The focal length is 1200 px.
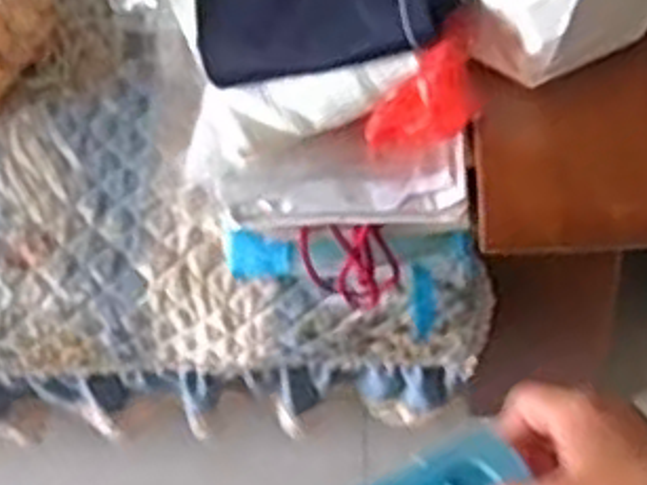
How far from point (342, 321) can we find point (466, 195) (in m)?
0.201

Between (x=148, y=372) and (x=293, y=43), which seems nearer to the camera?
(x=293, y=43)

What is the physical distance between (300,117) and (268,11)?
3.71 inches

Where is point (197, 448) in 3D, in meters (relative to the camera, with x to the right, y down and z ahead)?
(-0.143, 0.234, 1.425)

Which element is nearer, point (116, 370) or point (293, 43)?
point (293, 43)

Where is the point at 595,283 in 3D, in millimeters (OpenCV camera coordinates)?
(289, 44, 1270)

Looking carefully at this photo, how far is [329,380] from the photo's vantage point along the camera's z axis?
1.300 meters

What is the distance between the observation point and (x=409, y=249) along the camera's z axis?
3.564ft

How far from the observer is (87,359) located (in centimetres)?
125.6

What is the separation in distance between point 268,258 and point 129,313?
0.572 feet

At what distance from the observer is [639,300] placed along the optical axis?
4.951 ft

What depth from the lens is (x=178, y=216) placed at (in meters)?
1.189

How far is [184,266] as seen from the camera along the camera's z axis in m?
1.171

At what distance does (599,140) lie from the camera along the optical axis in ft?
3.381

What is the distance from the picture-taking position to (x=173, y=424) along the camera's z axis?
56.27 inches

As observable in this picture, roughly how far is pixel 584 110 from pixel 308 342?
1.195ft

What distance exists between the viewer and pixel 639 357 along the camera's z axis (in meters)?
1.517

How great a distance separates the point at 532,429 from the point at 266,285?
24.73 inches

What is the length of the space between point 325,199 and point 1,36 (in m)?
0.379

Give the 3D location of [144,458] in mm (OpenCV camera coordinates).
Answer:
(-202, 244, 1422)
